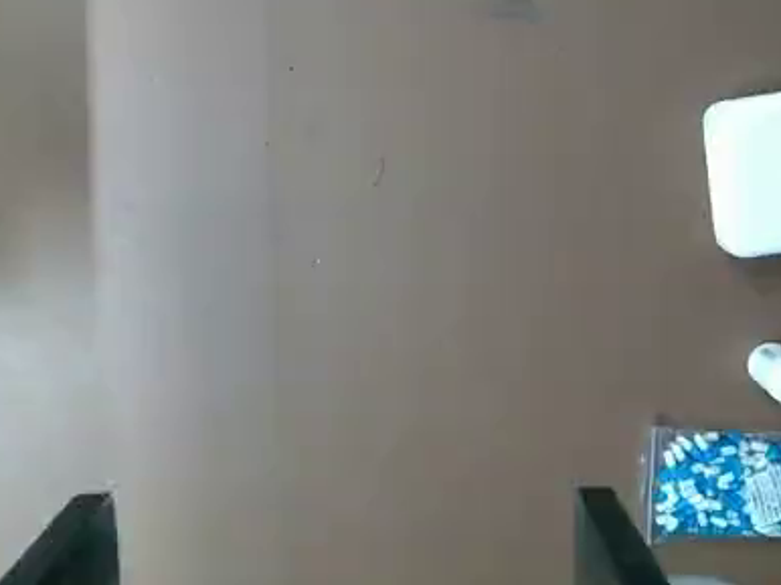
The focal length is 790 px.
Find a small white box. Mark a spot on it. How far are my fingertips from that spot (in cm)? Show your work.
Where the fingertips would meet: at (352, 496), depth ≈ 15.6 cm
Small white box: at (767, 138), depth ≈ 51.6 cm
Forward = object depth - fingertip depth = 51.6 - 15.6 = 36.0 cm
Right of the fingertips ≈ 25.5 cm
Down from the fingertips ≈ -11.0 cm
Distance = sqrt(forward^2 + right^2 + down^2) = sqrt(36.0^2 + 25.5^2 + (-11.0)^2) = 45.5 cm
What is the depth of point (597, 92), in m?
0.552
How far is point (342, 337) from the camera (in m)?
0.586
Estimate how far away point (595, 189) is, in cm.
56.1
